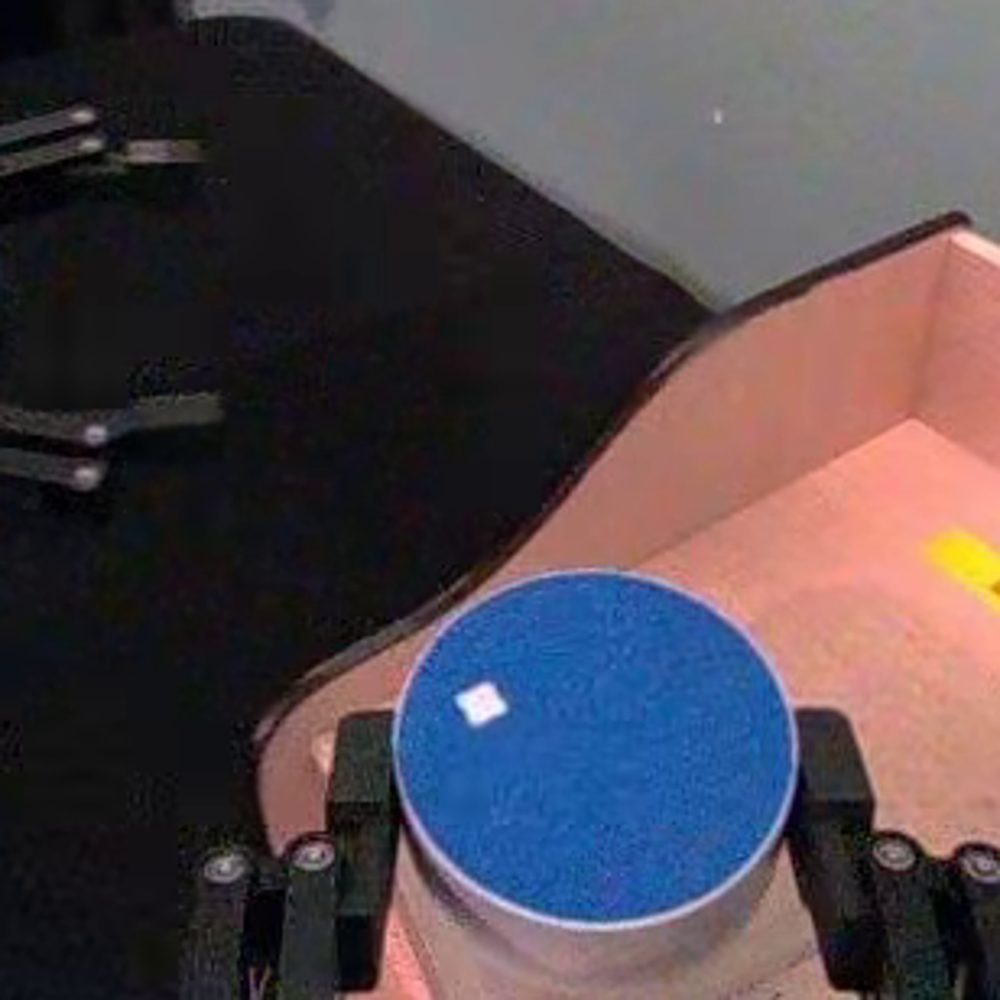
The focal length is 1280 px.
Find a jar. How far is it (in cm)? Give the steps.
Location: (589, 748)
Opposite edges: (586, 572), (607, 990)
Size in the image = sqrt((607 - 586)^2 + (990 - 572)^2) = 419 px
Physical size: about 4.7 cm
Distance from the camera = focal length * physical size / size in the image = 1280 * 4.7 / 419 = 14.4 cm
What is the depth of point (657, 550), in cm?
28.4
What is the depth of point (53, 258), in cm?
55.8
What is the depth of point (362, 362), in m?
0.491
